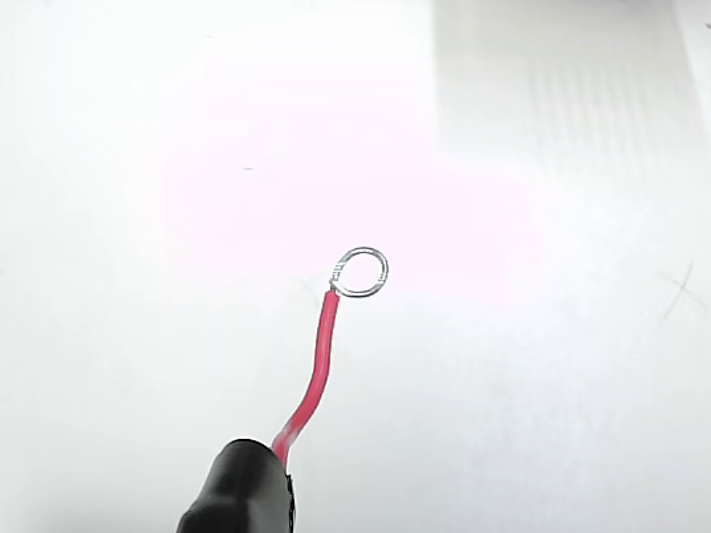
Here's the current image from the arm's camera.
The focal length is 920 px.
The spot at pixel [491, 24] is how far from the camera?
~0.301 meters.
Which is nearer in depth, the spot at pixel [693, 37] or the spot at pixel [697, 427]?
The spot at pixel [697, 427].
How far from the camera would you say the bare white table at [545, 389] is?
~0.245 meters.
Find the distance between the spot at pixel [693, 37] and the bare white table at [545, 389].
~0.146 meters.
